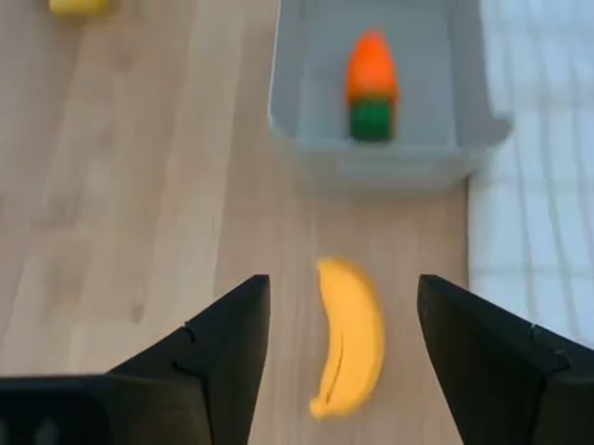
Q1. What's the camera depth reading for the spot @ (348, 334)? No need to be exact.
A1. 23 cm.

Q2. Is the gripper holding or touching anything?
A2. No, its jaws are open and don't appear to be holding anything.

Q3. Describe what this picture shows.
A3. A gripper's open black jaws are over a wooden surface with a toy banana on it, near a grey bin holding an orange and green toy carrot, with a white checked cloth to the right.

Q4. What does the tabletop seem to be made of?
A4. Light-coloured wood

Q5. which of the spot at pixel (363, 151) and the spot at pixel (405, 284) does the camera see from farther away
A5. The spot at pixel (405, 284).

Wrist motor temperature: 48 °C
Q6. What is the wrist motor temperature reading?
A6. The wrist motor temperature is 48 °C.

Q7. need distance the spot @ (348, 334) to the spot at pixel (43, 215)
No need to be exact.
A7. 24 cm.

